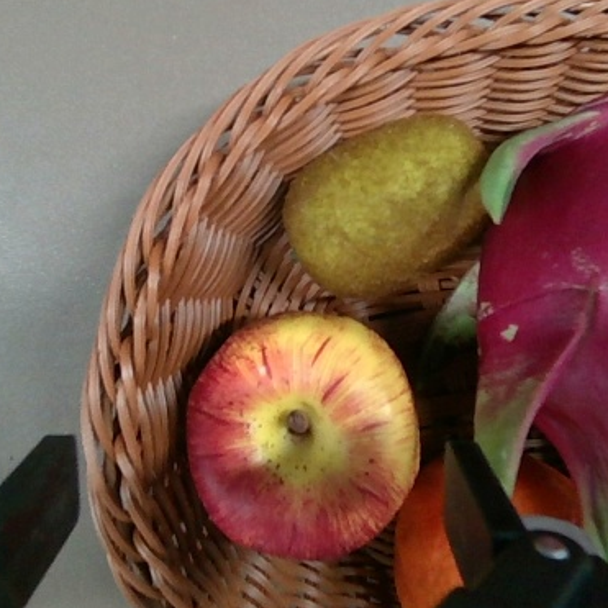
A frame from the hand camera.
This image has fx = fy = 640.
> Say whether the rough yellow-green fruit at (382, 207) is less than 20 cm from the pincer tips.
Yes.
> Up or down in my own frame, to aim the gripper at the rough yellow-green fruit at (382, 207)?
up
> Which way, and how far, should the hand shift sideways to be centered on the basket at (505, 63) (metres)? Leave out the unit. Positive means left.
-0.073
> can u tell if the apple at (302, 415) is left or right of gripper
right
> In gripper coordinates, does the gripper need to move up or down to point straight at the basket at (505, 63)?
up
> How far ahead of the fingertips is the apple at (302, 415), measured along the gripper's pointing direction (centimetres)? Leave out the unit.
1.2
